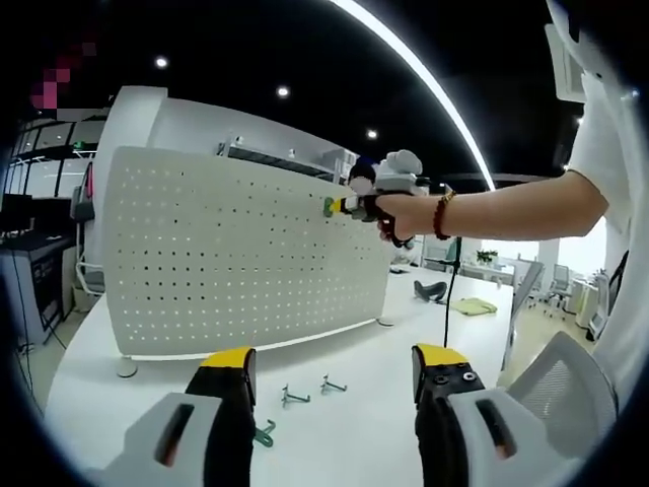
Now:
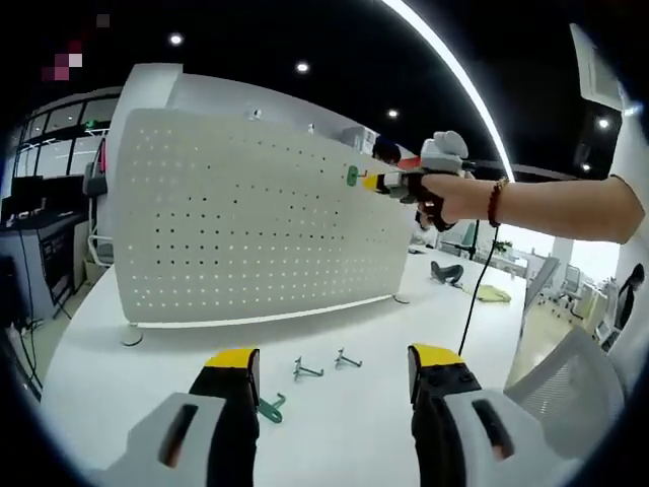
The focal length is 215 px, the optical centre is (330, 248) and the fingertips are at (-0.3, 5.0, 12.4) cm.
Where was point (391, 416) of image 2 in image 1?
[381, 436]
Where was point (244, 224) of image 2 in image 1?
[227, 261]
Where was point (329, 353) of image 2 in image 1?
[314, 380]
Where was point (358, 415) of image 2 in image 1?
[346, 436]
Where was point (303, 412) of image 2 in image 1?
[293, 436]
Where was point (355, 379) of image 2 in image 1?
[341, 404]
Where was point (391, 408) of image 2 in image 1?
[381, 428]
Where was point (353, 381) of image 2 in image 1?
[339, 406]
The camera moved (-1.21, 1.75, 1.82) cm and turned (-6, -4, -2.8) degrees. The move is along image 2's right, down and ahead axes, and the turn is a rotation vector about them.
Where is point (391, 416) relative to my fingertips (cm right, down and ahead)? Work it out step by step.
Match in image 1: (381, 436)
Lens distortion: too large to triangulate
Estimated depth ≈ 21.0 cm
Right of the camera ≈ 8.1 cm
Down from the camera ≈ 22.1 cm
Offset = (right, down, depth) − fingertips = (8.1, 22.1, 21.0) − (-0.3, 5.0, 12.4) = (8.4, 17.1, 8.6) cm
Would closing now pinch that exact spot? no
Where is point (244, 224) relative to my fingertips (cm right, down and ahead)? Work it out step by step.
Match in image 1: (227, 261)
Lens distortion: too large to triangulate
Estimated depth ≈ 33.7 cm
Right of the camera ≈ -14.2 cm
Down from the camera ≈ -4.0 cm
Offset = (right, down, depth) − fingertips = (-14.2, -4.0, 33.7) − (-0.3, 5.0, 12.4) = (-13.9, -9.0, 21.3) cm
Would closing now pinch that exact spot? no
